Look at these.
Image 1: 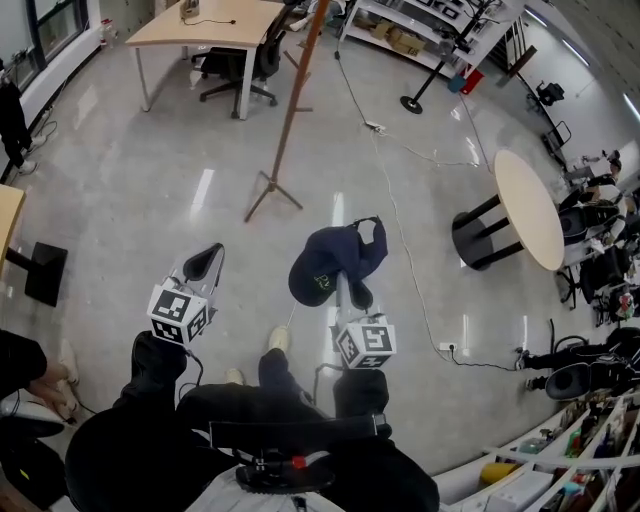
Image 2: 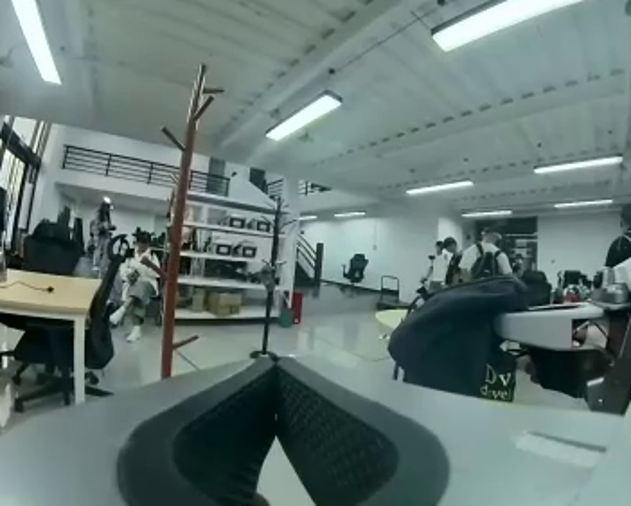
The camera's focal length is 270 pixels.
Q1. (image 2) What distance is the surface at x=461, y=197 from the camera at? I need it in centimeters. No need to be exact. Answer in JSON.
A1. {"result_cm": 554}

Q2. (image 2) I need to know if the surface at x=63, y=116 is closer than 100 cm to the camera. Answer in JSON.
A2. {"result": false}

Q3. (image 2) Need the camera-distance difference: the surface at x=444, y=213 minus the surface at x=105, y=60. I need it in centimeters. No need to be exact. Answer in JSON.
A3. {"result_cm": 379}

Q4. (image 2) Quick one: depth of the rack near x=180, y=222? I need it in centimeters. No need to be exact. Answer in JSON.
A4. {"result_cm": 73}

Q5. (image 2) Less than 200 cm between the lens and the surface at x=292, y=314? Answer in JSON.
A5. {"result": false}

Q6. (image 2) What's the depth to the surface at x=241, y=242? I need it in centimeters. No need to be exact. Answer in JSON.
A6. {"result_cm": 410}

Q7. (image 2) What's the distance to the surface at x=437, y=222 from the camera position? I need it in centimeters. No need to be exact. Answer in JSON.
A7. {"result_cm": 555}

